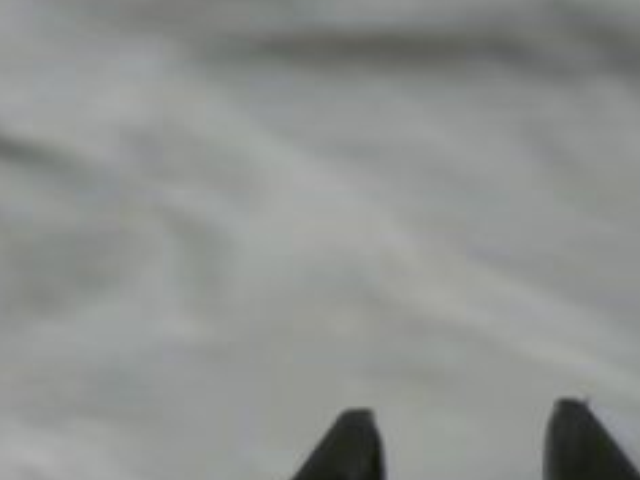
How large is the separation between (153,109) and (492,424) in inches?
5.00

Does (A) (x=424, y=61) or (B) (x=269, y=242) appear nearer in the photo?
(A) (x=424, y=61)

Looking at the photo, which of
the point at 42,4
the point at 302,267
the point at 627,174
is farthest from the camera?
the point at 42,4

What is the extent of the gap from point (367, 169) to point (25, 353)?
0.15 m

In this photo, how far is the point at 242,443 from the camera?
25.7cm

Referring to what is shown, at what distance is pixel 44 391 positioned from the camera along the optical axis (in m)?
0.30

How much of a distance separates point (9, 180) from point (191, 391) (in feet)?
0.30

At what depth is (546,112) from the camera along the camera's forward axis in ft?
0.62

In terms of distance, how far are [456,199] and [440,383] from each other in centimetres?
4.6

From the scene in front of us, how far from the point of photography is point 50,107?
0.28 metres

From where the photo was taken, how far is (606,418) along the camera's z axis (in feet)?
0.64

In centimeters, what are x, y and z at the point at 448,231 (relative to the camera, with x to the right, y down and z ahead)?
(3.1, -0.2, 20.8)

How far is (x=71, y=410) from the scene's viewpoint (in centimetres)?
29.6

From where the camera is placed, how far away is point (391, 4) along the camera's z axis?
206 mm

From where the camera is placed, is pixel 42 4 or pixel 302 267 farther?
pixel 42 4

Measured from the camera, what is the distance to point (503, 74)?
0.19m

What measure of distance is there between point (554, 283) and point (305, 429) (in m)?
0.08

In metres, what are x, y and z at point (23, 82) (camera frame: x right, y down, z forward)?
(-0.089, -0.049, 0.283)

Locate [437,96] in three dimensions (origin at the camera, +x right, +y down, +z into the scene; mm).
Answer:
(28, -34, 203)

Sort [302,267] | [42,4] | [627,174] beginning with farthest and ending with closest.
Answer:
[42,4] → [302,267] → [627,174]

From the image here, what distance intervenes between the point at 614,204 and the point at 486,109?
36 mm

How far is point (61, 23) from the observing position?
27.0 centimetres
